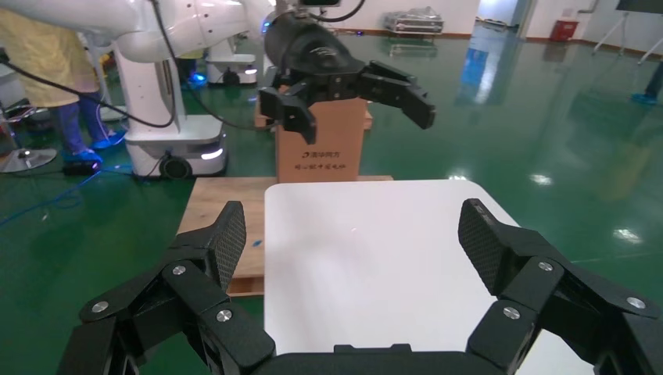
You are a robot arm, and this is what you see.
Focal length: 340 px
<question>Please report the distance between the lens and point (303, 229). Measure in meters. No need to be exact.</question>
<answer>0.7</answer>
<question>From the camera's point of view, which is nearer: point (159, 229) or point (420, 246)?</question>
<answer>point (420, 246)</answer>
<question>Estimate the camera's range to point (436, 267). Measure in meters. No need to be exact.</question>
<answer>0.7</answer>
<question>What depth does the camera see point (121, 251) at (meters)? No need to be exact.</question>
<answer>1.9</answer>
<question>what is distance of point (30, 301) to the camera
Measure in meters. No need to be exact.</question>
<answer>1.6</answer>
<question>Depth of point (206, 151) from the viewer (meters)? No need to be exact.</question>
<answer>2.6</answer>
